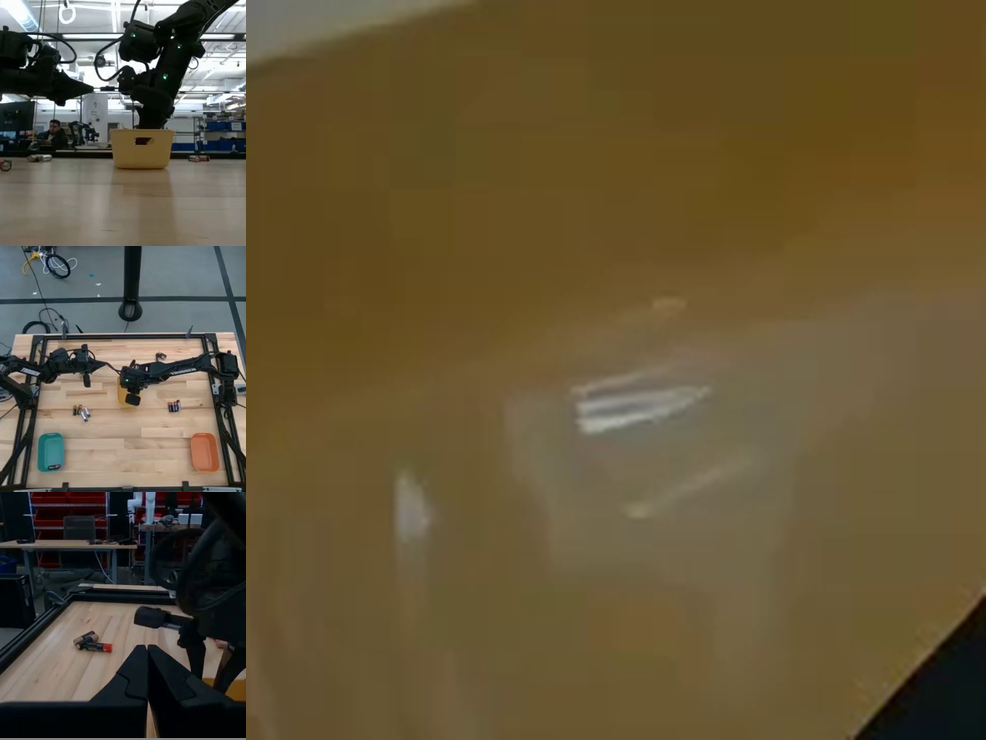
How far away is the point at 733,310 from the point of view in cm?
14.4

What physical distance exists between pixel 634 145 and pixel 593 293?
1.00 inches

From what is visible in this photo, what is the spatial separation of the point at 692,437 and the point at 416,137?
46 millimetres

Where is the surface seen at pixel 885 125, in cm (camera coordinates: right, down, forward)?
(2.6, -2.4, 12.9)

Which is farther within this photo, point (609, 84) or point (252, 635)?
point (252, 635)

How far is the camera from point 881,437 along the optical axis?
5.47 inches

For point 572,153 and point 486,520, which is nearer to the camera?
point 572,153

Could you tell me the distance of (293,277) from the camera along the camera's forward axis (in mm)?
134

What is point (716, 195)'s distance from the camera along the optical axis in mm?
136

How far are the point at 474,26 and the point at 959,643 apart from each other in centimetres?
5.4

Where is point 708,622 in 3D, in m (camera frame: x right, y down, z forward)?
(0.010, 0.027, 0.142)

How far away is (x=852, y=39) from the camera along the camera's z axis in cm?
11.1

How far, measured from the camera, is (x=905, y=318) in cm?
13.9

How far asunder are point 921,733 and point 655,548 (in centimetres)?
7.1

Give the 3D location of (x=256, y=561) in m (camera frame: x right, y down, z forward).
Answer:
(-0.036, 0.020, 0.153)

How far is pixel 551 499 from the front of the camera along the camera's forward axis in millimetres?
147

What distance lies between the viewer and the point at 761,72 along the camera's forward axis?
114 millimetres

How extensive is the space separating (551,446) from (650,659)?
0.081ft

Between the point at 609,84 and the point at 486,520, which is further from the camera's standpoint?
the point at 486,520

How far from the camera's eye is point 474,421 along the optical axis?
0.149 m
